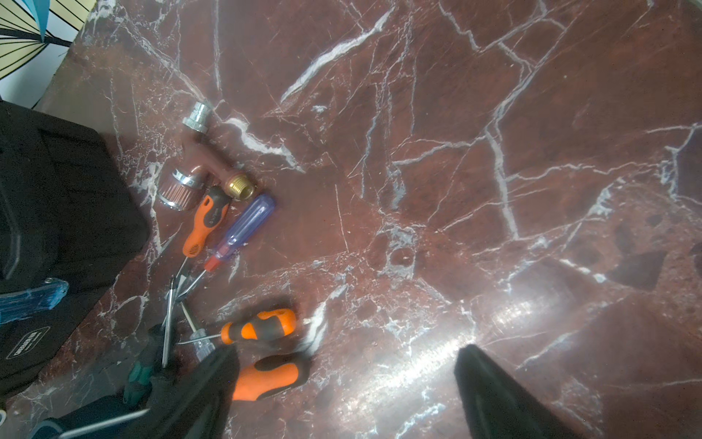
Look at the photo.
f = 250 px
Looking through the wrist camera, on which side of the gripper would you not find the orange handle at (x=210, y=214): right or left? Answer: right
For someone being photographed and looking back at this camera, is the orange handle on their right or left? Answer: right
